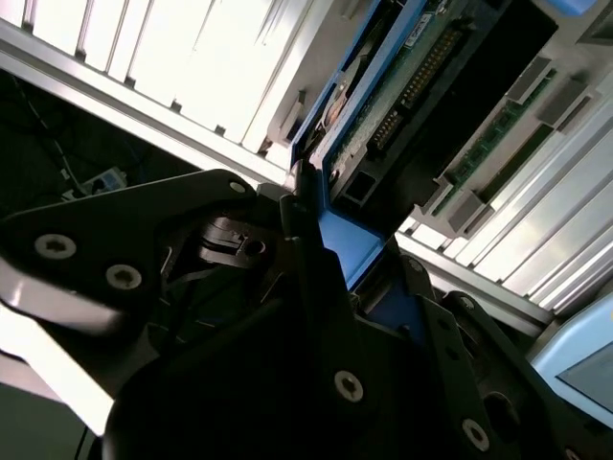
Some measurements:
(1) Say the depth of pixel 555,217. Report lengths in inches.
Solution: 14 inches.
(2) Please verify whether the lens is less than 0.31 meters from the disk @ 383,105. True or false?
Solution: True.
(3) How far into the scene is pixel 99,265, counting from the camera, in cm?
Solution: 7 centimeters.
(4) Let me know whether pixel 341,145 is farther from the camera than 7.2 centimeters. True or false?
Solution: True.
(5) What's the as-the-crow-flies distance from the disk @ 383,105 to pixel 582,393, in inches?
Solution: 19 inches.
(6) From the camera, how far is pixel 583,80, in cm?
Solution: 28 centimeters.
